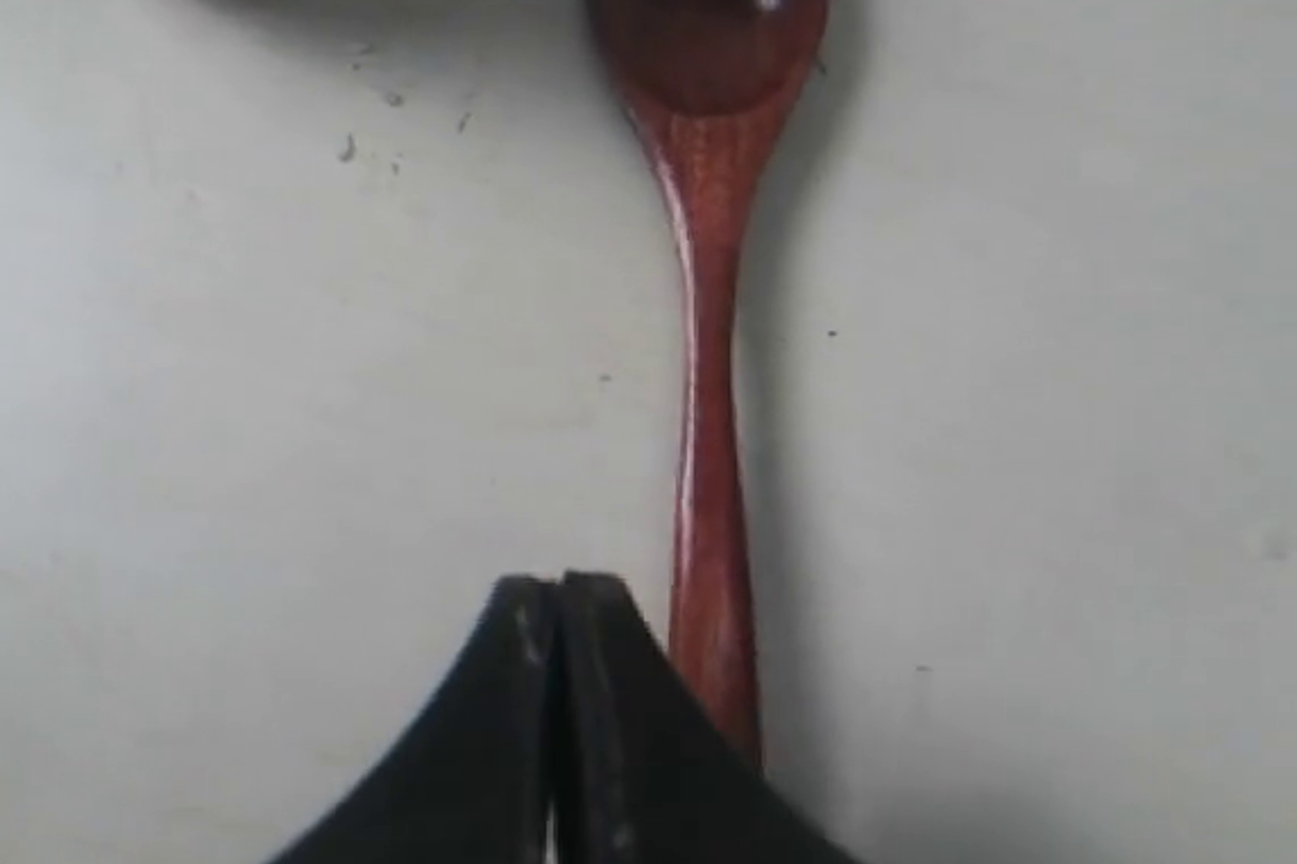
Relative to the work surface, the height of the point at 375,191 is 0.000 m.
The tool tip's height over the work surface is 0.054 m.
